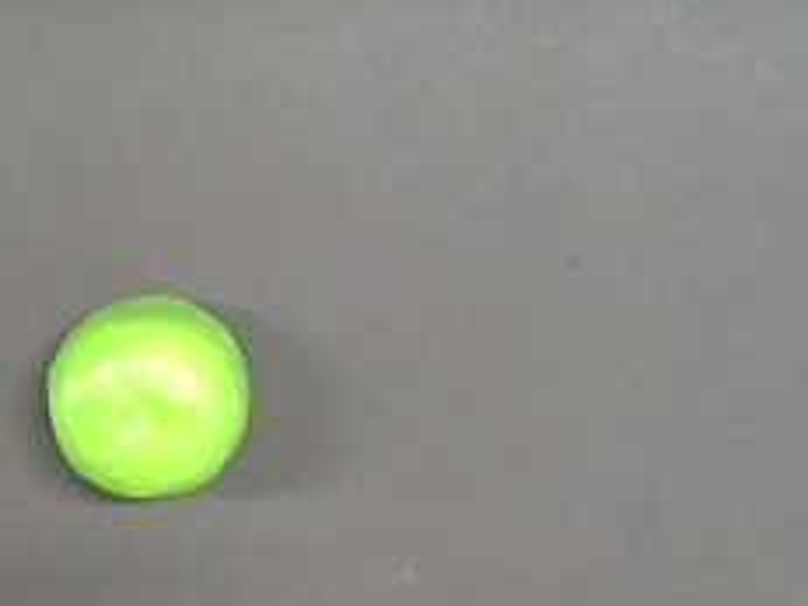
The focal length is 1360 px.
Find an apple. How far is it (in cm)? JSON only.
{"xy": [145, 397], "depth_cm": 49.1}
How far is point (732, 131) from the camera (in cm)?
54.3
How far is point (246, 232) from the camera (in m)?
0.551
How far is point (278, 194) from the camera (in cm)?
54.8
